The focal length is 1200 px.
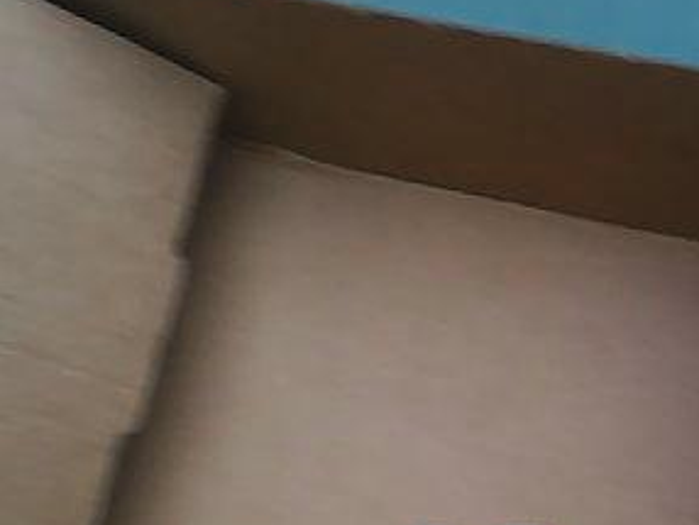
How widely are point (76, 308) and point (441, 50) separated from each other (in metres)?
0.133

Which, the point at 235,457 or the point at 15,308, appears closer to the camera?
the point at 15,308

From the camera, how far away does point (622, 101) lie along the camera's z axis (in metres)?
0.316

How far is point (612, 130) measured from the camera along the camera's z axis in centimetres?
33.4

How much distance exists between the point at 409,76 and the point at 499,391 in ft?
0.386

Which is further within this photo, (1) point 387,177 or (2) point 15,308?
(1) point 387,177

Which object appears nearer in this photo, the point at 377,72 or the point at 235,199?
the point at 377,72

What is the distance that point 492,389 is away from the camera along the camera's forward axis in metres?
0.401

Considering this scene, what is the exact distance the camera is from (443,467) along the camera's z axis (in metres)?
0.395

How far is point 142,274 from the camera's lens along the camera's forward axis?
0.379 m

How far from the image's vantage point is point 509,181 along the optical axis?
398 millimetres

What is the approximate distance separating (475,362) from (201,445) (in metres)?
0.096

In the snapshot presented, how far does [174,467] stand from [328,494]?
0.173 ft

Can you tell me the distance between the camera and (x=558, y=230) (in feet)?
1.365

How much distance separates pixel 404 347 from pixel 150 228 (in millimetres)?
94

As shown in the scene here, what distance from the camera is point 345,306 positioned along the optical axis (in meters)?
0.419

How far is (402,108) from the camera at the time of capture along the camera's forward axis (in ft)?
1.191

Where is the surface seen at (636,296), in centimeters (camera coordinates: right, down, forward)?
(9.8, 1.2, 40.3)

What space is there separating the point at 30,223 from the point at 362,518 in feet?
0.457

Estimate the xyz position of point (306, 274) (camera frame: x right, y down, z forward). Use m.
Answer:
(-0.015, 0.004, 0.425)

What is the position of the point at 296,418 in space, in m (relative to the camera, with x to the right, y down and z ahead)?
(-0.018, 0.053, 0.409)
